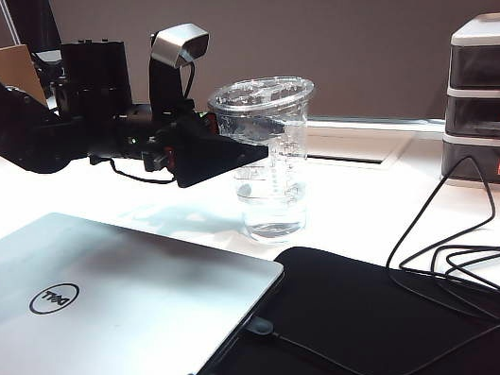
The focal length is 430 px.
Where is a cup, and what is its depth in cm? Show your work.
Position in the image: (270, 161)
Edges: (252, 237), (262, 78)
Size in pixels = √((262 − 252)² + (237 − 78)²) = 159 px
True size ≈ 15.3 cm
Distance = focal length × true size ÷ size in pixels = 430 × 15.3 ÷ 159 = 41.4 cm
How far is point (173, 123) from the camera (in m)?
0.371
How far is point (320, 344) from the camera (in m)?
0.296
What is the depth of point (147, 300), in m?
0.341
